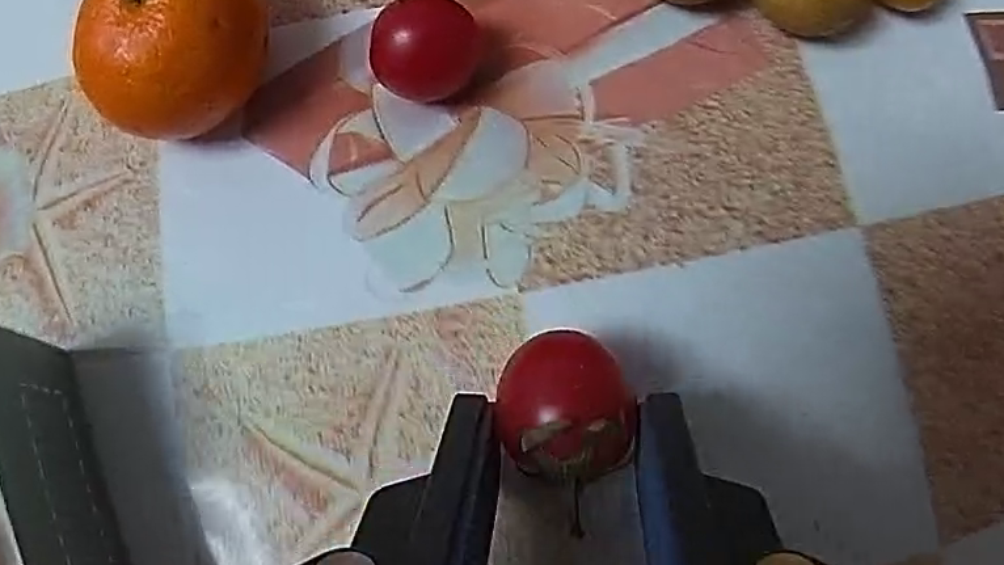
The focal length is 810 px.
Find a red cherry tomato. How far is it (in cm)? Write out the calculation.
Position in the image: (425, 38)
Opposite edges: (370, 47), (481, 47)
Apparent span = 481 - 370 = 111 px
True span ~ 2.0 cm
Depth = focal length * true span / apparent span = 810 * 2.0 / 111 = 14.6 cm
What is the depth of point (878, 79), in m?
0.161
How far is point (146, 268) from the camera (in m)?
0.140
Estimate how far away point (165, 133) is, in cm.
13.5
